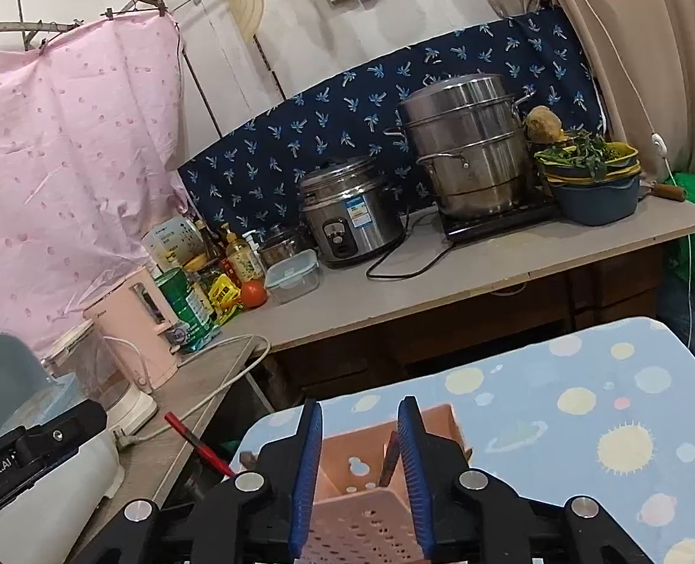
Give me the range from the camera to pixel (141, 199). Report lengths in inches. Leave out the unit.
42.0
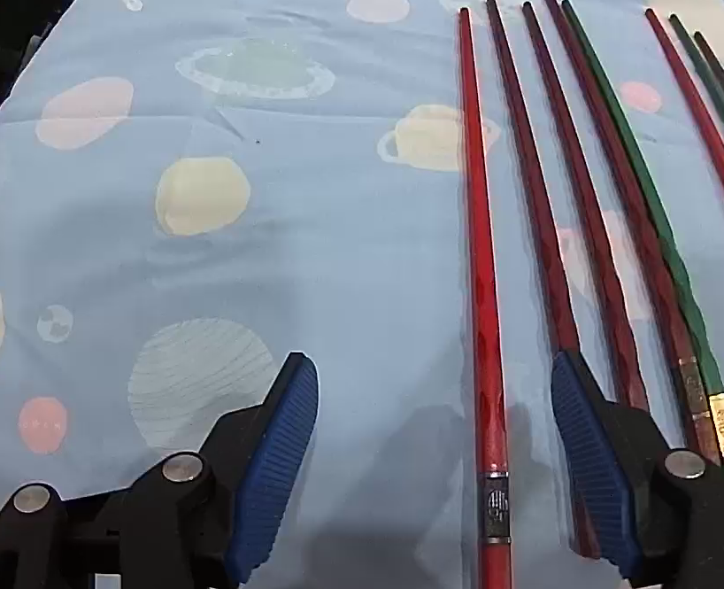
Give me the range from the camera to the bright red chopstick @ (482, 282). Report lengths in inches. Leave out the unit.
6.4
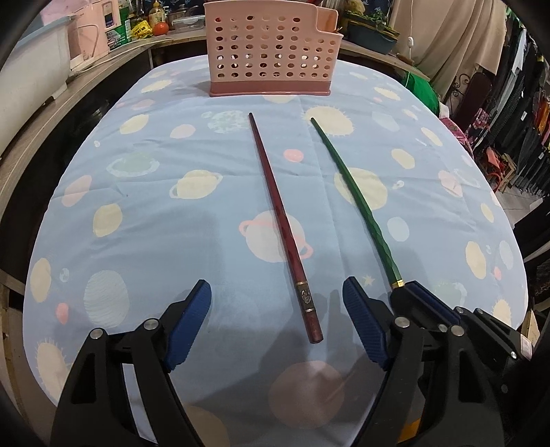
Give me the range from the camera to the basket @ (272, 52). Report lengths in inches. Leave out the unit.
8.1
